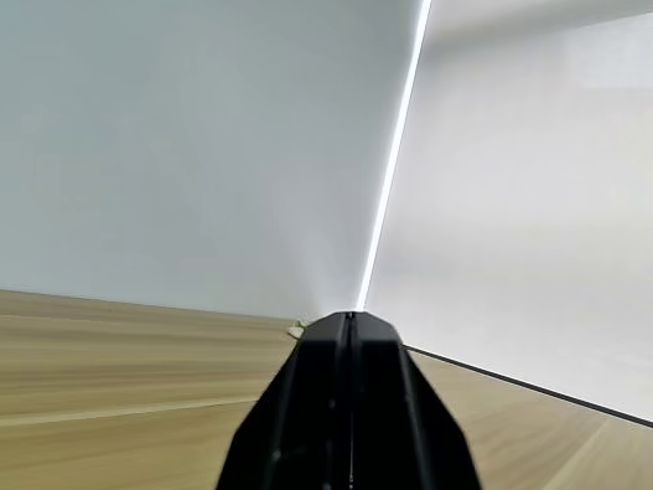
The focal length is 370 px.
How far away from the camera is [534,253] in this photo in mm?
830

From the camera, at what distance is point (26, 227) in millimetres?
596

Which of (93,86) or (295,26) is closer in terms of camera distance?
(93,86)

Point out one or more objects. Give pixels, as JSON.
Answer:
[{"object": "pale wall", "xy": [191, 115]}]

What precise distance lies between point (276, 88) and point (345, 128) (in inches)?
8.24

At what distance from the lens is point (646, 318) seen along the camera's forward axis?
0.689 metres

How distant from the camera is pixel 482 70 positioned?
97.1 centimetres

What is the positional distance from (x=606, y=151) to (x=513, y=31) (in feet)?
1.242

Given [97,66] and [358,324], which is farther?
[97,66]

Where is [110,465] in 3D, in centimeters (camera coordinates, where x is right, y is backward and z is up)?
(-13.2, -22.4, -13.5)

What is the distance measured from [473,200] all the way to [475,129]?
0.180 meters

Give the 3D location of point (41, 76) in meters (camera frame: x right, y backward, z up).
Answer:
(-0.411, -0.583, 0.241)

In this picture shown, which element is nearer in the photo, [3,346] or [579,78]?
[3,346]

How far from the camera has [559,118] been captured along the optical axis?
844 mm

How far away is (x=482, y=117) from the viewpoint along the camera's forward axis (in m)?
0.954

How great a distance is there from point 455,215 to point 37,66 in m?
0.852

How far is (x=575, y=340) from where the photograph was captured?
755mm

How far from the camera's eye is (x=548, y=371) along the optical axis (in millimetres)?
772
